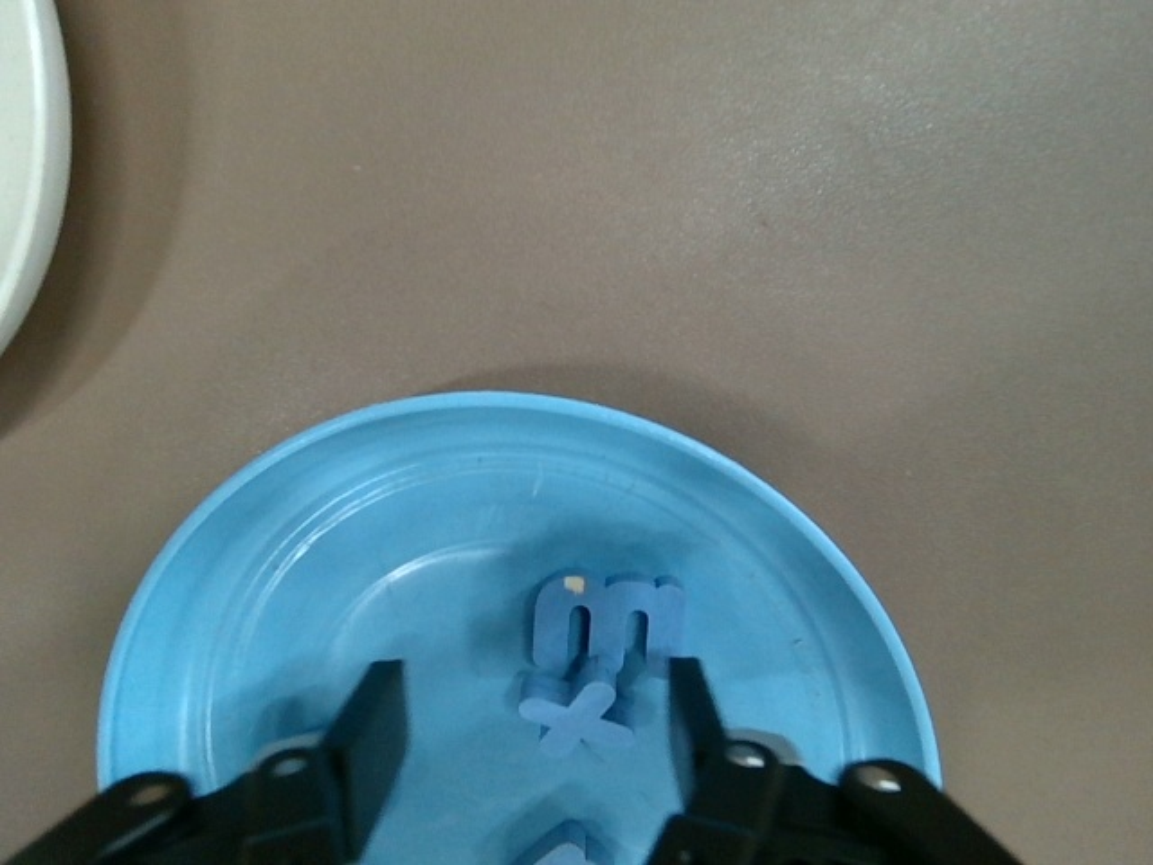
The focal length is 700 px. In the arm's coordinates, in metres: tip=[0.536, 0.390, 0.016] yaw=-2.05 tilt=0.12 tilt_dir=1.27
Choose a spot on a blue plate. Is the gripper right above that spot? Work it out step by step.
Blue plate: at (402, 530)
Going straight down, the gripper lands at: (540, 672)
Offset right in the picture ≈ -0.035 m
Offset up in the picture ≈ 0.035 m
Picture right, in the arm's axes = (cos(yaw), sin(yaw)) = (cos(-2.05), sin(-2.05)) = (-0.461, -0.887)
Picture up, in the arm's axes = (-sin(yaw), cos(yaw)) = (0.887, -0.461)
Move = offset right × picture right + offset up × picture up = -0.035 × (-0.461, -0.887) + 0.035 × (0.887, -0.461) = (0.047, 0.015) m
New position = tip + move = (0.536, 0.390) + (0.047, 0.015) = (0.583, 0.405) m
Length of the move = √(0.047² + 0.015²) = 0.049 m
Lined up (within 0.02 m)? 0.049 ≥ 0.02, so no
